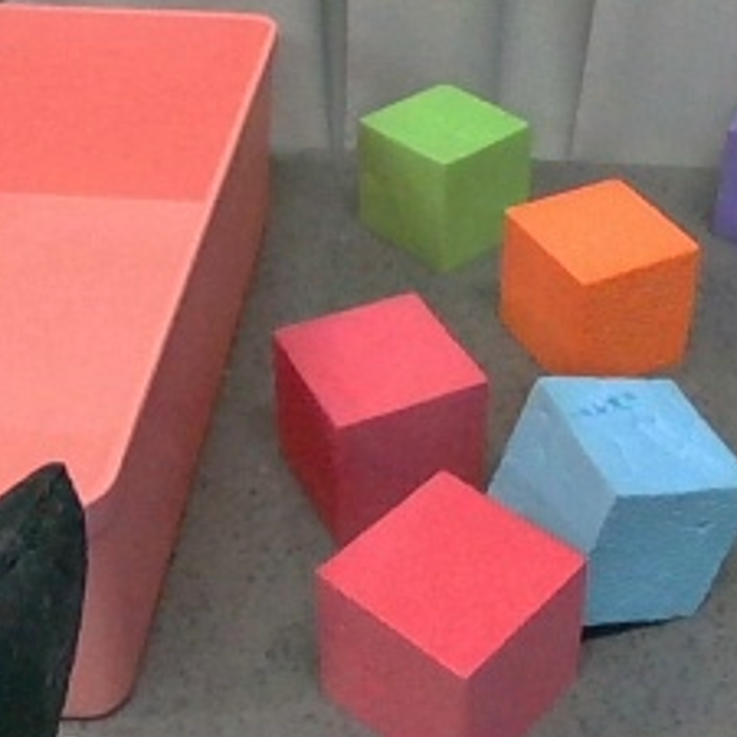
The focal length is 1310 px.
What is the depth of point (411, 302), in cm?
50.5
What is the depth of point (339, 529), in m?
0.471
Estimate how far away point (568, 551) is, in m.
0.400
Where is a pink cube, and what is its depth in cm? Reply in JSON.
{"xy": [453, 604], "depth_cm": 38.0}
